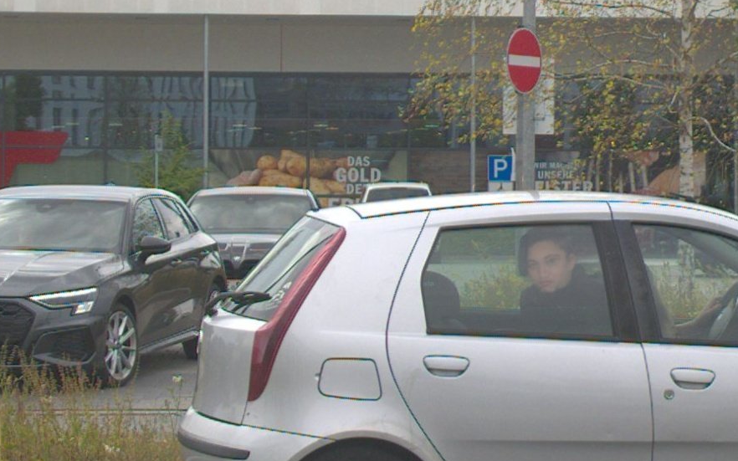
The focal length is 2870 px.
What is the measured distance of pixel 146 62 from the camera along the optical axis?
72.6 m

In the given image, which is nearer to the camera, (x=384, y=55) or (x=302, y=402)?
(x=302, y=402)

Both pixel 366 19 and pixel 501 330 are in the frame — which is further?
pixel 366 19

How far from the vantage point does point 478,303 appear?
11.6 metres

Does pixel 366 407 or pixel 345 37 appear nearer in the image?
pixel 366 407

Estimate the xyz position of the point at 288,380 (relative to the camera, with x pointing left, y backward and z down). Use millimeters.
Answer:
(289, -10290, 530)

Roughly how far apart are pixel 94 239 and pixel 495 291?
40.5 ft

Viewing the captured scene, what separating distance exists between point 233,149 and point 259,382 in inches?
2463

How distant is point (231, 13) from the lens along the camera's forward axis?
68108 millimetres

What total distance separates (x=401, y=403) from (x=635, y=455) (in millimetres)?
886

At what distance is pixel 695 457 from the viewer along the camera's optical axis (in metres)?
10.4

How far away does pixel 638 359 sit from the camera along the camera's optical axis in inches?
412

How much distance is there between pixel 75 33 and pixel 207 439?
6293cm

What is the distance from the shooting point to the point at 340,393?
33.7 feet

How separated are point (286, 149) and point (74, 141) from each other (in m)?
5.33

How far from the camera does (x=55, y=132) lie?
72.6m

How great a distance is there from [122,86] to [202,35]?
2383 mm

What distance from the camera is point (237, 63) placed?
7263 cm

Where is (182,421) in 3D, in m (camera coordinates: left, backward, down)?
(0.67, -10.35, 0.68)

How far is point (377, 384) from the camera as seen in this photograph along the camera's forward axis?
1029 centimetres

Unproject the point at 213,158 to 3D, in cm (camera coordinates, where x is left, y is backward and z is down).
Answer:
(393, -7275, -181)
